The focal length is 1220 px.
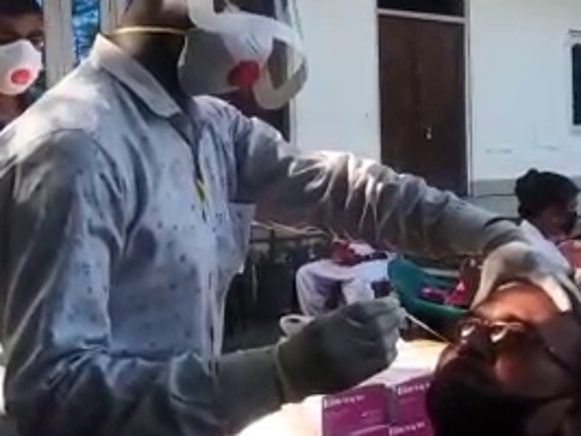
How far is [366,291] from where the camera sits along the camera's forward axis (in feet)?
20.5

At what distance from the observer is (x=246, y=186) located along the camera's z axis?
1.88 metres

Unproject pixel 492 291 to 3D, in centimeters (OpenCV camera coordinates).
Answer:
(27, 10, 160)

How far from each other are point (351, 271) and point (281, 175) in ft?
16.2

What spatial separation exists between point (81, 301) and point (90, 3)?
250 inches

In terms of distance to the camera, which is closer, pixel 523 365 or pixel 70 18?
pixel 523 365

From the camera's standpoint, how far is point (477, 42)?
9.73 metres

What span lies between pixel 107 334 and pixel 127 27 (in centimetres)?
48

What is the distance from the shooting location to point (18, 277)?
4.56 ft

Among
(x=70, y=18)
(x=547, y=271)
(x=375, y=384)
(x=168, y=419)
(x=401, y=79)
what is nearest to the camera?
(x=168, y=419)

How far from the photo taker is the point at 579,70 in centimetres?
1083

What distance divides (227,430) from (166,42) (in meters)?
0.56

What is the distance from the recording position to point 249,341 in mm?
7342

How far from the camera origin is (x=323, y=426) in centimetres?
264

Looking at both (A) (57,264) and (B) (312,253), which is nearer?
(A) (57,264)

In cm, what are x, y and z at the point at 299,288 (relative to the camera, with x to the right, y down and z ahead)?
(5, 40, 692)

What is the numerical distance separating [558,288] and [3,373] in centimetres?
71

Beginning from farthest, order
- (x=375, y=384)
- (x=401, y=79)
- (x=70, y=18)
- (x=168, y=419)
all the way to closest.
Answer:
1. (x=401, y=79)
2. (x=70, y=18)
3. (x=375, y=384)
4. (x=168, y=419)

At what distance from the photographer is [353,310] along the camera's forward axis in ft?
4.34

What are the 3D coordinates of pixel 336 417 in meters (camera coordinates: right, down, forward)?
(0.10, 0.43, 2.65)

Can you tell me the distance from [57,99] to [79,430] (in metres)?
0.43

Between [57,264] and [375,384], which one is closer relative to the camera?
[57,264]

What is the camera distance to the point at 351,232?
76.0 inches
